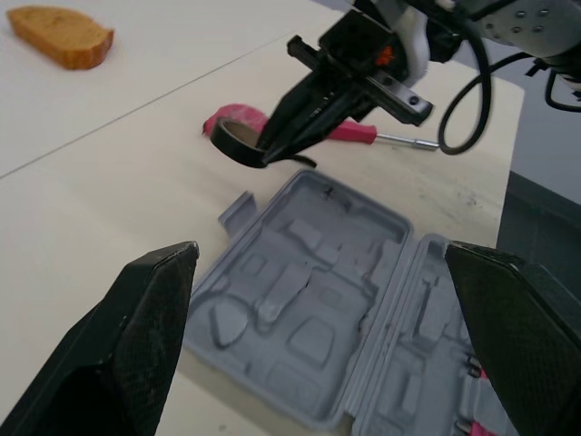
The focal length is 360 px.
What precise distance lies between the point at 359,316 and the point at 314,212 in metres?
0.103

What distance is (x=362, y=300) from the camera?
270 millimetres

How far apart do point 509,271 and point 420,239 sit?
0.271 meters

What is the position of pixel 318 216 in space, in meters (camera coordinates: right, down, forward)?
(0.024, -0.002, 0.319)

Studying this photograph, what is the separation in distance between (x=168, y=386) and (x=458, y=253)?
0.078 metres

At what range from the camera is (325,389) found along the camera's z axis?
222 millimetres

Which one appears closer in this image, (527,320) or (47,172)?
(527,320)

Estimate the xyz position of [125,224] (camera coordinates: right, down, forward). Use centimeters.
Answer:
(-12.9, 0.4, 27.8)

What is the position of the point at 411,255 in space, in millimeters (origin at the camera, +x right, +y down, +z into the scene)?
(100, 30, 295)

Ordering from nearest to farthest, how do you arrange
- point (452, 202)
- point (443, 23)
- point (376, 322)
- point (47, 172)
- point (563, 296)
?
1. point (563, 296)
2. point (443, 23)
3. point (376, 322)
4. point (47, 172)
5. point (452, 202)

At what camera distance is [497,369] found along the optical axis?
0.077 meters

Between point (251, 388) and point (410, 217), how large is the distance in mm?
225

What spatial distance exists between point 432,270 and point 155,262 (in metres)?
0.264

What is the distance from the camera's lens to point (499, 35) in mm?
231

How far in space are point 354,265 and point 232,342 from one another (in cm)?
11.6

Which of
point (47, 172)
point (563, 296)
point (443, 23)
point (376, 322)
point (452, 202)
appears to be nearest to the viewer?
point (563, 296)

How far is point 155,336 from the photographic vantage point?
70mm

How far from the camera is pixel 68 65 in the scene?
0.398 metres

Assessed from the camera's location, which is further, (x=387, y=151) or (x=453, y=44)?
(x=387, y=151)

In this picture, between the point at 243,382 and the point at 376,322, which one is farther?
the point at 376,322

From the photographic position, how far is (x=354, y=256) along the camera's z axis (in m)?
0.296

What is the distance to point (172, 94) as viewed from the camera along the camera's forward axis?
1.336 ft

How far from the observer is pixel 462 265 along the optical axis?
0.093m
